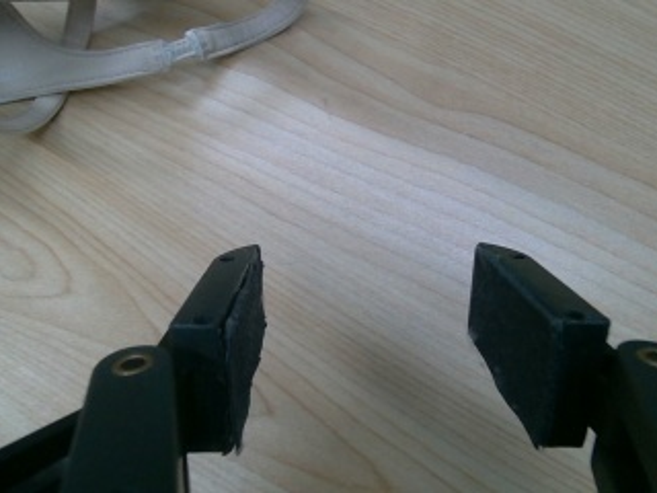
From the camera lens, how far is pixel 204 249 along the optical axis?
149mm

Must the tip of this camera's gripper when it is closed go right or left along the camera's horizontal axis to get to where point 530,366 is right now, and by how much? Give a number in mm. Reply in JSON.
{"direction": "right", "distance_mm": 25}

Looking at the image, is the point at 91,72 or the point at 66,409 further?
the point at 91,72

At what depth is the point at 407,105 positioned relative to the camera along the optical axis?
0.544 feet

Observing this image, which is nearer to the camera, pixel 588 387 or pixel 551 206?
pixel 588 387

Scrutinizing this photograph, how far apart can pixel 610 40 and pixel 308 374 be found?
6.86 inches

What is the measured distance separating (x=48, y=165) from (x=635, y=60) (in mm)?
225

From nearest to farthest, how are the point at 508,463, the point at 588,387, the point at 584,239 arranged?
the point at 588,387, the point at 508,463, the point at 584,239

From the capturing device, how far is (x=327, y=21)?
0.18 m

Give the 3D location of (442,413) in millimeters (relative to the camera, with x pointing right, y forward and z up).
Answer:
(34, 133, -50)

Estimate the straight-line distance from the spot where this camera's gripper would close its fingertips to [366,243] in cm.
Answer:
3.8

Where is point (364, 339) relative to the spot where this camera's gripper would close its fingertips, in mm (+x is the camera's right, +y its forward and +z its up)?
(2, 27, -23)

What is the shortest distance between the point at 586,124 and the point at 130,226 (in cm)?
16.8

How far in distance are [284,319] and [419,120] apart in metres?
0.09

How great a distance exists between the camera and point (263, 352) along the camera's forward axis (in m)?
0.14

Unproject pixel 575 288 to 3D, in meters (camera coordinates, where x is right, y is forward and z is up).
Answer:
(0.081, 0.145, -0.014)

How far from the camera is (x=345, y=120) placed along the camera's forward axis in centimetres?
16.4

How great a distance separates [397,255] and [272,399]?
6.0 centimetres

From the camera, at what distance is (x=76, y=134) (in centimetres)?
16.2

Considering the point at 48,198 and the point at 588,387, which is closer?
the point at 588,387

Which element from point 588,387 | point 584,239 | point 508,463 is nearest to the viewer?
point 588,387

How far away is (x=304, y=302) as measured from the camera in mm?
143

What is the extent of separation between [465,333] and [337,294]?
0.138 feet

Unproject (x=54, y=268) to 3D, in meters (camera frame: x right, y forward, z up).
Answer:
(-0.090, 0.147, -0.007)

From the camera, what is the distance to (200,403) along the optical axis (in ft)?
0.23

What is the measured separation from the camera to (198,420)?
0.07m

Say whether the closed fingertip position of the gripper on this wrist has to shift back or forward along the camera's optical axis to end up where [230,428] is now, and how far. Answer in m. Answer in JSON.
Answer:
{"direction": "back", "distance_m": 0.039}
